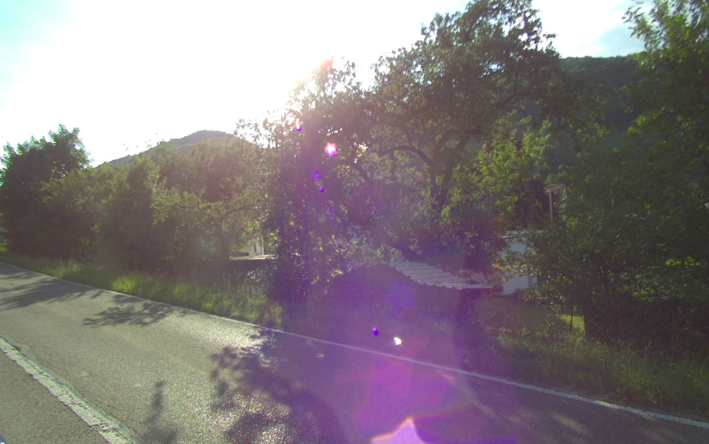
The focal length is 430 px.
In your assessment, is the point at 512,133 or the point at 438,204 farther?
the point at 438,204

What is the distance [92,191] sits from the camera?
2402cm

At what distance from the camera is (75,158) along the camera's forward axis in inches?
1198

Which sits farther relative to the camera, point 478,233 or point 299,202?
point 478,233

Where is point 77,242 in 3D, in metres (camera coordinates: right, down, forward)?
(-14.81, 1.08, 22.30)

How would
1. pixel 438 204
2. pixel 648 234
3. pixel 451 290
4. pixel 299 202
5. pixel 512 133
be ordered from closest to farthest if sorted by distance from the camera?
1. pixel 648 234
2. pixel 451 290
3. pixel 299 202
4. pixel 512 133
5. pixel 438 204

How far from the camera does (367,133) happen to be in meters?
8.93

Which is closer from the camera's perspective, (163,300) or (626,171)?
(626,171)

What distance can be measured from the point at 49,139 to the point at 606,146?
113 feet

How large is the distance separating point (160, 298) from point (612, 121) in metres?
10.00

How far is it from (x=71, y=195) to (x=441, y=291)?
23.0 meters

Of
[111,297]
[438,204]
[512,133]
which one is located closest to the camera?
[111,297]

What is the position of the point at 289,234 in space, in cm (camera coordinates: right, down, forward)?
(-139, 27, 908)

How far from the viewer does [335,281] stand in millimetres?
9855

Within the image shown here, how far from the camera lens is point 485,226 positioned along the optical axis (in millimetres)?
10773

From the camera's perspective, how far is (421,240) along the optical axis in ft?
38.1

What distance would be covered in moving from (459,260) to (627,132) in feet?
15.2

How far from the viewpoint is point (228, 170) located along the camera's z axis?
22.0 m

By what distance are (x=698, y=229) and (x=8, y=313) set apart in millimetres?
10988

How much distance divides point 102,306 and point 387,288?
5945mm

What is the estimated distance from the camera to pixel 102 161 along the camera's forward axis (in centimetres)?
3084

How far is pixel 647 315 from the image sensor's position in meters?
6.28

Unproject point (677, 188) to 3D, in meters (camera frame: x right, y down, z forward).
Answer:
(4.56, -0.46, 6.31)
